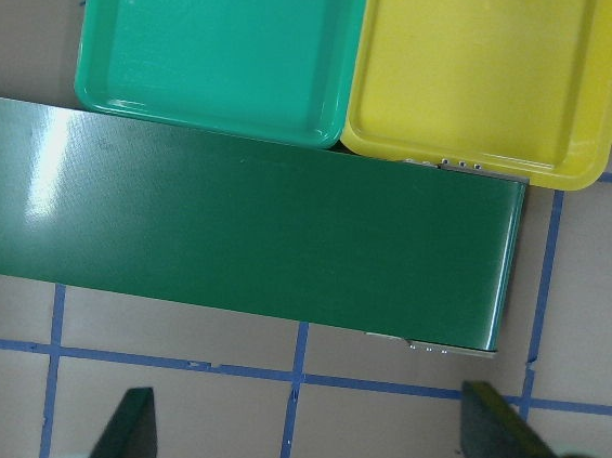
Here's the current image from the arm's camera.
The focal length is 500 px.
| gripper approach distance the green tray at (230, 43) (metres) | 0.35 |
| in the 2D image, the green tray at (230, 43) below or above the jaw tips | above |
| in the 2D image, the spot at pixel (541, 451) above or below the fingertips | below |
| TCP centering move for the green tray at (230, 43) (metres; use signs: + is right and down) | (-0.05, -0.18) |
